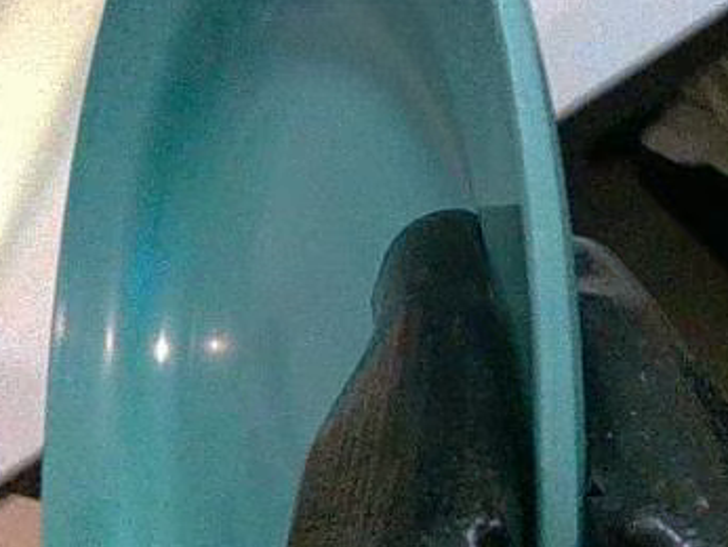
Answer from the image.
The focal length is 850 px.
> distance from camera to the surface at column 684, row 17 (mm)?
Depth: 195 mm.
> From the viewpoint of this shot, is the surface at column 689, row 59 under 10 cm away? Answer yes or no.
no
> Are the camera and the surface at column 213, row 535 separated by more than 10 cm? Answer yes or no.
yes
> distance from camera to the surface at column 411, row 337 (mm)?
Somewhere near 71 mm.
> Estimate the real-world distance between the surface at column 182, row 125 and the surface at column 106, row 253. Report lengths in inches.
That's roughly 1.6 in.
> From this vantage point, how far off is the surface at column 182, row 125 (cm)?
Its depth is about 20.3 cm.
